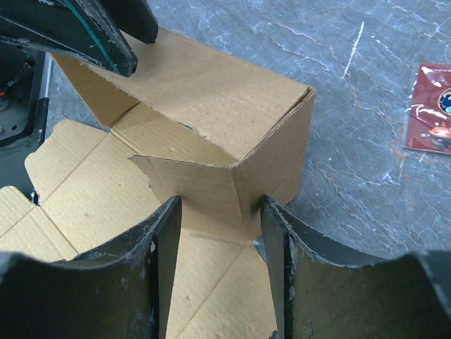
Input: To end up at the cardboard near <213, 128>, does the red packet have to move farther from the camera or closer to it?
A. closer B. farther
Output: A
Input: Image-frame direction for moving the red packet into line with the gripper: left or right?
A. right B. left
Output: B
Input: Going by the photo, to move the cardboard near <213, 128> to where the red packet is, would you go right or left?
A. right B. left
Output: A
